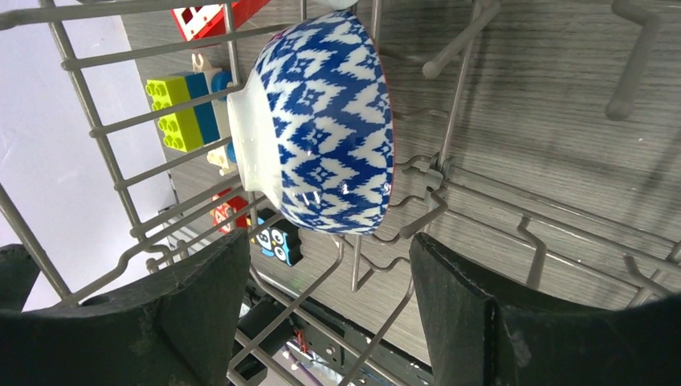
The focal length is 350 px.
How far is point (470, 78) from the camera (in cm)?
19.8
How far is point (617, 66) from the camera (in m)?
0.16
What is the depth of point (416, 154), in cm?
24.3
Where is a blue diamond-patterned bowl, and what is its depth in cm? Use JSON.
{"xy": [321, 121], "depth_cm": 13.2}
